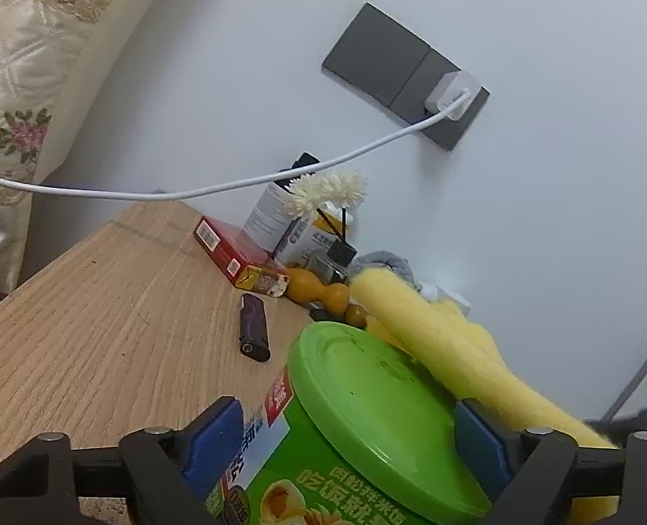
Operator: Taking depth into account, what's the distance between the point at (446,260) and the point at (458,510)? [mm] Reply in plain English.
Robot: The distance is about 429 millimeters.
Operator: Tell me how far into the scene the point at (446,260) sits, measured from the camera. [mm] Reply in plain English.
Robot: 515 millimeters.
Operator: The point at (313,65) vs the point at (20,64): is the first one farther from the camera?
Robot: yes
